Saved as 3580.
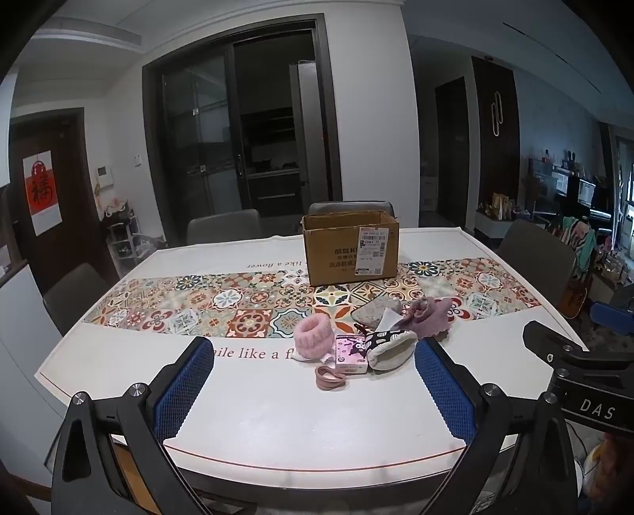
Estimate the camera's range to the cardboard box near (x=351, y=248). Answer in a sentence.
Measured from the camera, the cardboard box near (x=351, y=248) is 57.3 centimetres away.
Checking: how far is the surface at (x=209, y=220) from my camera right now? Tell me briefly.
The depth of the surface at (x=209, y=220) is 102.0 centimetres.
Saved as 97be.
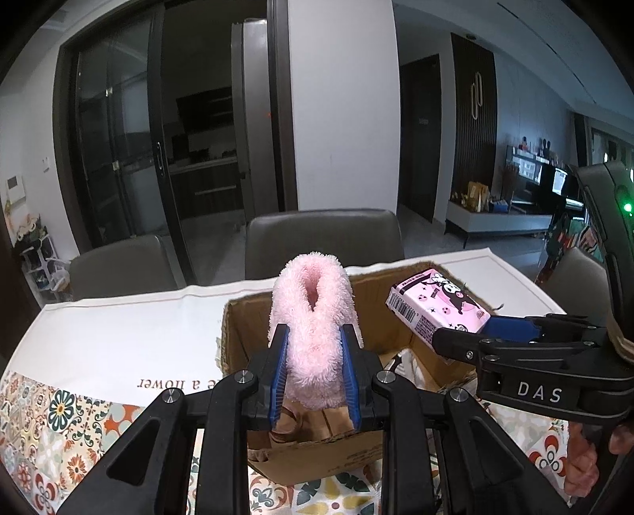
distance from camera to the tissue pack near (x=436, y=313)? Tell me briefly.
The tissue pack near (x=436, y=313) sits 14.7 centimetres from the camera.
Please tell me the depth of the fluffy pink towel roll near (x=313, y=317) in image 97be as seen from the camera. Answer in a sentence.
The camera sees the fluffy pink towel roll near (x=313, y=317) in image 97be at a depth of 11.9 centimetres.
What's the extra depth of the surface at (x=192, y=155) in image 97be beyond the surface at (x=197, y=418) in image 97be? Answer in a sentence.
Relative to the surface at (x=197, y=418) in image 97be, the surface at (x=192, y=155) in image 97be is further back by 273.0 centimetres.
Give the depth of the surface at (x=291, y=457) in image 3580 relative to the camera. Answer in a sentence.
Measured from the camera, the surface at (x=291, y=457) in image 3580 is 25.1 centimetres away.
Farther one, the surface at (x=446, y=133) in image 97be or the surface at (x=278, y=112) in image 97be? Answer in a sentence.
Of the pair the surface at (x=446, y=133) in image 97be and the surface at (x=278, y=112) in image 97be, the one farther out is the surface at (x=446, y=133) in image 97be.
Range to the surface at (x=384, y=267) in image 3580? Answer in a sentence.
Along the camera's viewing axis, the surface at (x=384, y=267) in image 3580 is 60.3 centimetres out.
